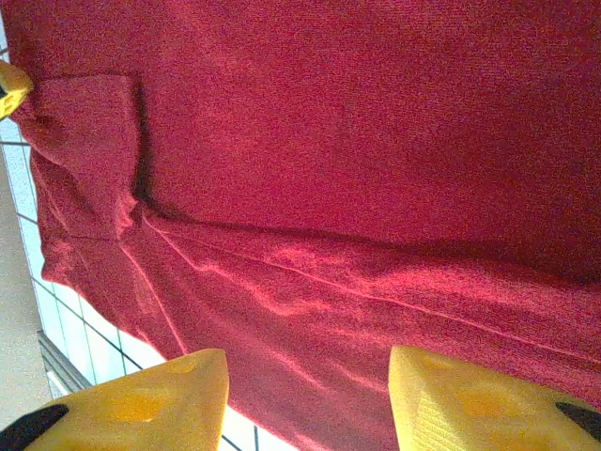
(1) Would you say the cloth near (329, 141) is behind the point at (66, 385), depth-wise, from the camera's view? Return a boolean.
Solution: false
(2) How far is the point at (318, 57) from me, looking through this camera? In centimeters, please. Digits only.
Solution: 13.8
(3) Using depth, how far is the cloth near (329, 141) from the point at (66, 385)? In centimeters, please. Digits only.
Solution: 61.9
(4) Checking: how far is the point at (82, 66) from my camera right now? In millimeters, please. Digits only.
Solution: 276
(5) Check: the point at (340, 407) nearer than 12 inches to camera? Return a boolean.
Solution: true
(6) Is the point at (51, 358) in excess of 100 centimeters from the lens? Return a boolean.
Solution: false
